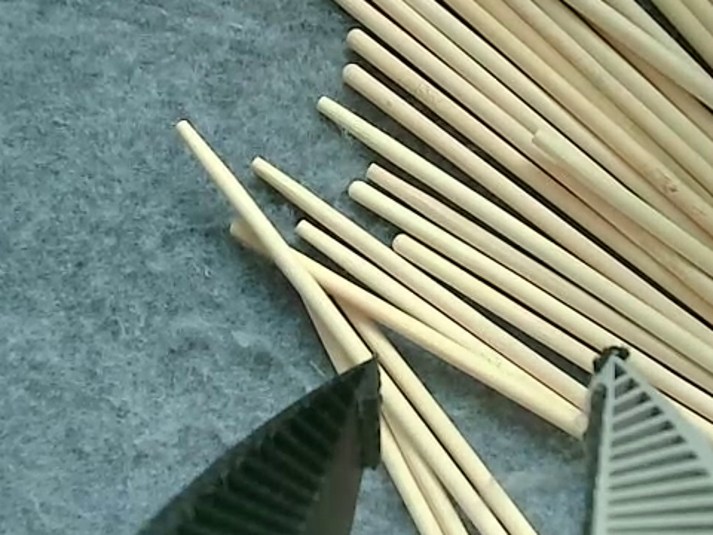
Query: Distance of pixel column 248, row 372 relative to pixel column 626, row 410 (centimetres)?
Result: 10.9
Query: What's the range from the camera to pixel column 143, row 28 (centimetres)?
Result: 20.6
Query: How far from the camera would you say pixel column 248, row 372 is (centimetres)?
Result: 19.0
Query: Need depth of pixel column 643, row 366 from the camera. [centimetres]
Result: 17.5
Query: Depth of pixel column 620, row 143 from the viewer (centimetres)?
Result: 17.9
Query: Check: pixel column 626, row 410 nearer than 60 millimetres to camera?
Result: nope
